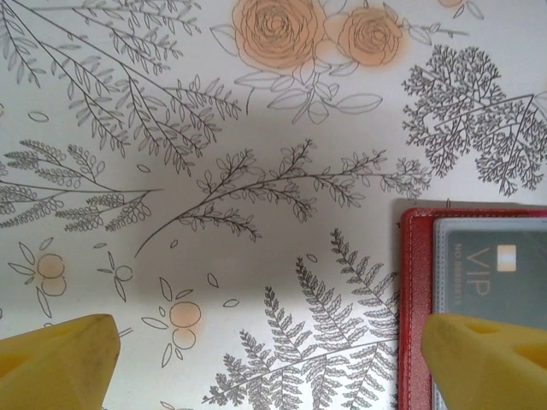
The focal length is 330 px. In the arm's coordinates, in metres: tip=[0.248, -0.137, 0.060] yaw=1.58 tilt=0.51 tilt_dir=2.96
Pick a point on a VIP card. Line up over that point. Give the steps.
VIP card: at (491, 265)
Where the gripper would land: (270, 292)
Gap right in the picture ≈ 0.092 m
Gap up in the picture ≈ 0.010 m
Picture right, in the arm's axes = (cos(yaw), sin(yaw)) = (cos(1.58), sin(1.58)) = (-0.009, 1.000)
Picture up, in the arm's axes = (-sin(yaw), cos(yaw)) = (-1.000, -0.009)
Move = gap right × picture right + gap up × picture up = 0.092 × (-0.009, 1.000) + 0.010 × (-1.000, -0.009) = (-0.011, 0.092) m
New position = tip + move = (0.248, -0.137) + (-0.011, 0.092) = (0.237, -0.045) m
Distance to move = √((-0.011)² + 0.092²) = 0.093 m
Lined up already (within 0.02 m)? 0.093 ≥ 0.02, so no
